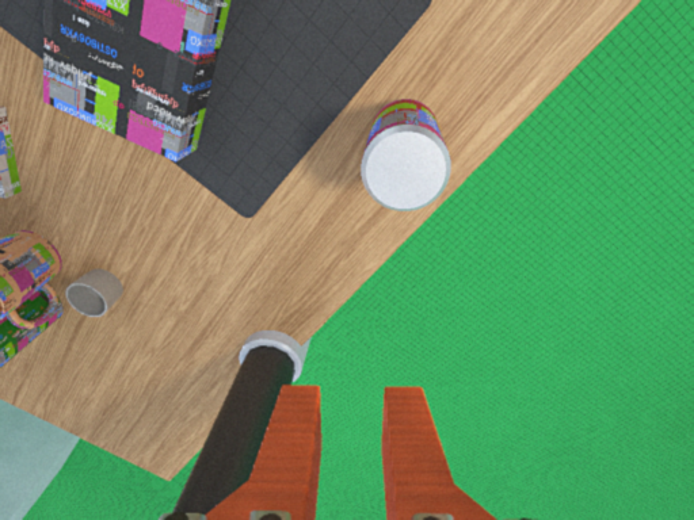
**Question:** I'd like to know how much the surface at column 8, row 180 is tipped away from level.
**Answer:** around 89 degrees

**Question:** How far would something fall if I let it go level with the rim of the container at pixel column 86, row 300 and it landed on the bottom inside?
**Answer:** around 31 mm

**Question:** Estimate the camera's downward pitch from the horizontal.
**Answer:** around 59 degrees

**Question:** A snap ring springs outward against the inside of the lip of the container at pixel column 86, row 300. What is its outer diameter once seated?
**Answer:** around 50 mm

